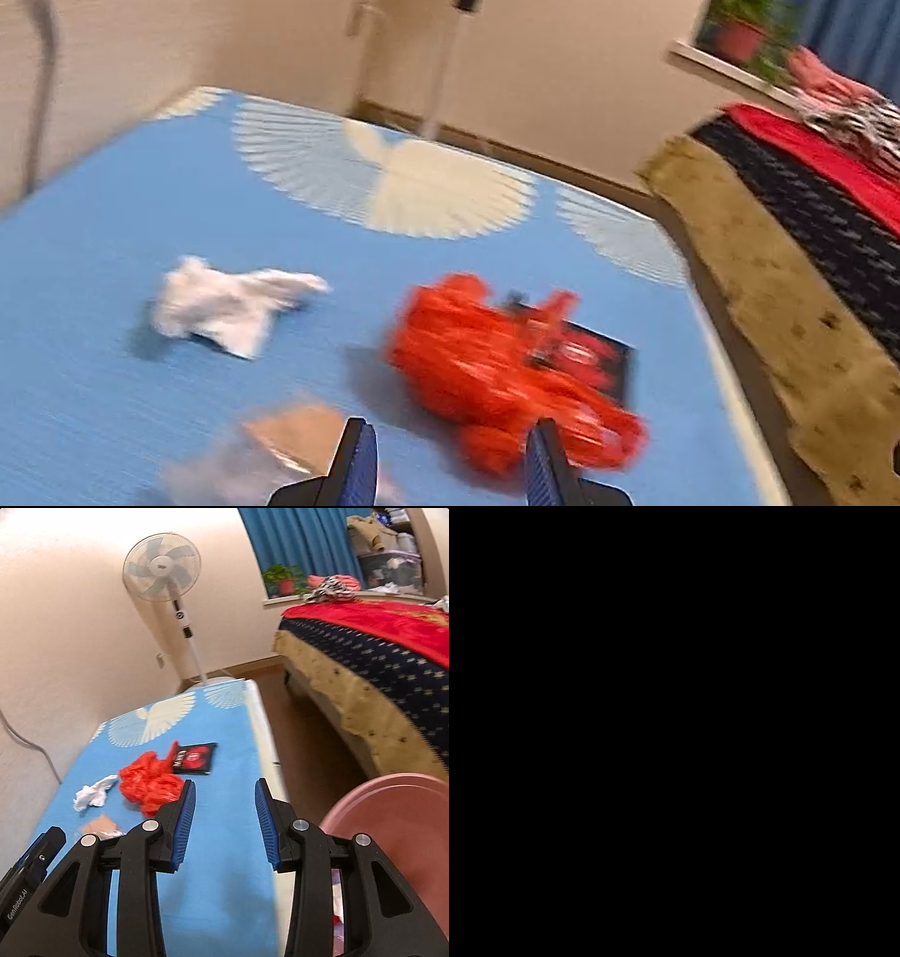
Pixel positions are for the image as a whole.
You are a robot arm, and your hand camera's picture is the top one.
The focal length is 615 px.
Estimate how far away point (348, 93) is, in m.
1.421
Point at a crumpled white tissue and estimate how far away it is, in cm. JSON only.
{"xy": [232, 307], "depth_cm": 28.0}
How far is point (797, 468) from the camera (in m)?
0.571
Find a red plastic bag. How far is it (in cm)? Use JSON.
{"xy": [505, 381], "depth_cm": 26.1}
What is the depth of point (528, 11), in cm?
142.3
